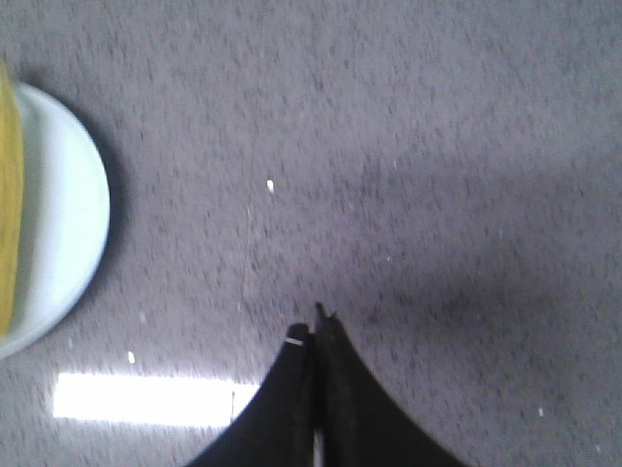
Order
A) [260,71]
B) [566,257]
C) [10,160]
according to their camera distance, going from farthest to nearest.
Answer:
[260,71], [566,257], [10,160]

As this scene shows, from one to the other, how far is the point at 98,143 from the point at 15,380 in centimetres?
15.9

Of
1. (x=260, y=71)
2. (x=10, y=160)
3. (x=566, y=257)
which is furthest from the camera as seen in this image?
(x=260, y=71)

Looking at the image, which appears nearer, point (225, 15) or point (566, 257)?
point (566, 257)

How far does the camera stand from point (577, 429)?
30.3cm

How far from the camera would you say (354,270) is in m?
0.320

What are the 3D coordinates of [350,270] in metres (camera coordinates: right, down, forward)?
(0.025, 0.024, 0.320)

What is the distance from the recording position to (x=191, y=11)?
352 mm

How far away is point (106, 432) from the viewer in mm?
304

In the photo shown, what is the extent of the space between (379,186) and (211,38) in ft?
0.518

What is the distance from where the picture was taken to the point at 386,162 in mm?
332

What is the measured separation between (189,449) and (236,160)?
0.600 feet

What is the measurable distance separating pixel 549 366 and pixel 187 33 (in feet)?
1.067

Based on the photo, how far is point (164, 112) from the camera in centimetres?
33.9

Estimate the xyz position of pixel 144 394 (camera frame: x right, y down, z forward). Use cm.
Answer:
(-10.3, 9.9, 30.8)

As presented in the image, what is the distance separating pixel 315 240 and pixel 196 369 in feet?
0.361

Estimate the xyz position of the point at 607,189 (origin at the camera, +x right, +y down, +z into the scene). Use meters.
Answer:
(0.194, -0.029, 0.328)

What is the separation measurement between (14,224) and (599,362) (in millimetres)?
367

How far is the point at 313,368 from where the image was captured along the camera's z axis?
0.307 feet

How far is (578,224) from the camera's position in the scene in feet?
1.063

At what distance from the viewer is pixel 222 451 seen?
68 mm

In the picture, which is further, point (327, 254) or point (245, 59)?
point (245, 59)

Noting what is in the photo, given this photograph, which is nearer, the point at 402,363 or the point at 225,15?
the point at 402,363
